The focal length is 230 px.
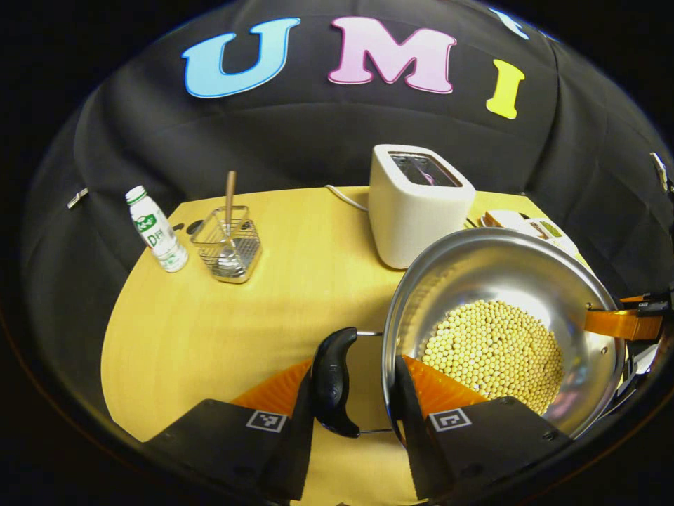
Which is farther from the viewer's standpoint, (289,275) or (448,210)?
(289,275)

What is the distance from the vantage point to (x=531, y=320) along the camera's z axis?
174 millimetres

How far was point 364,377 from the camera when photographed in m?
0.23

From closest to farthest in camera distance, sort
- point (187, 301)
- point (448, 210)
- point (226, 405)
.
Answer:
point (226, 405), point (448, 210), point (187, 301)

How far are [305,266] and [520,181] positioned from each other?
0.93 metres

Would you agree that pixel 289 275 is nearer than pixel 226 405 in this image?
No

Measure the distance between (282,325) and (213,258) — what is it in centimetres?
16.1

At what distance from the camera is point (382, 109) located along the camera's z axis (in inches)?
19.31

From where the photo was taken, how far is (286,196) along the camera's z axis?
1.833 feet

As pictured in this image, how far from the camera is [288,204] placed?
52.6cm

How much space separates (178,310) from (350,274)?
31.0cm

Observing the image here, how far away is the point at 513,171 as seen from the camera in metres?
0.62

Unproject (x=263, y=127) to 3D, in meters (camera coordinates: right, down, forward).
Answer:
(-0.210, -0.391, 0.508)

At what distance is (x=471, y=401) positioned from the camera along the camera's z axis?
0.06m

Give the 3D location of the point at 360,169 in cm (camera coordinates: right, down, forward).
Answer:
(6.7, -28.9, 63.5)

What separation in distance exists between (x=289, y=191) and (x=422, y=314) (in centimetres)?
51.2

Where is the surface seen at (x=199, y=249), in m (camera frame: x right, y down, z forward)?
(-0.209, -0.007, 0.296)

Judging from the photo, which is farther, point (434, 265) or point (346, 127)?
point (346, 127)

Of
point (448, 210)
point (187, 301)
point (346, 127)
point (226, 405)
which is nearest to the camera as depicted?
point (226, 405)

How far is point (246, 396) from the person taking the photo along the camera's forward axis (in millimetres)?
80

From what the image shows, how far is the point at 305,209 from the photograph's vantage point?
507mm

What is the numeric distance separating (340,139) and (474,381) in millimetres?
657

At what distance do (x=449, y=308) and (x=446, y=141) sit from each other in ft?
2.07
